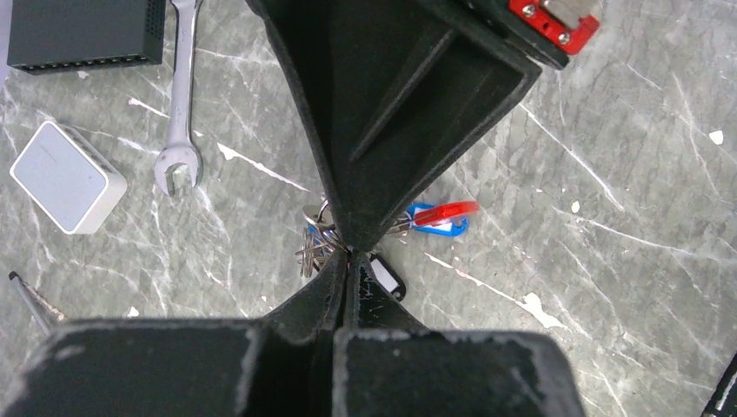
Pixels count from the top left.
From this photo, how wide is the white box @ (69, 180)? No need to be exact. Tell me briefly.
Close to 74 millimetres.
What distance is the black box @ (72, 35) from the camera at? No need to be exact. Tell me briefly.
About 361 millimetres.
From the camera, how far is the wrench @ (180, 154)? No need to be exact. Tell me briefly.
Roughly 346 millimetres.
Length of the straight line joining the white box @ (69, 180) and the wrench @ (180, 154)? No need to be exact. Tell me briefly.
Around 112 millimetres.
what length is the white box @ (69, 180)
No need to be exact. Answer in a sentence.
It's 109 millimetres long.
